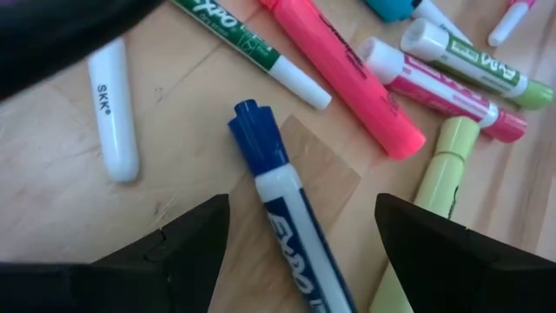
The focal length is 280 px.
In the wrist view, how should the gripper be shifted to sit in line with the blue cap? 1.7 cm left and 2.6 cm up should do it.
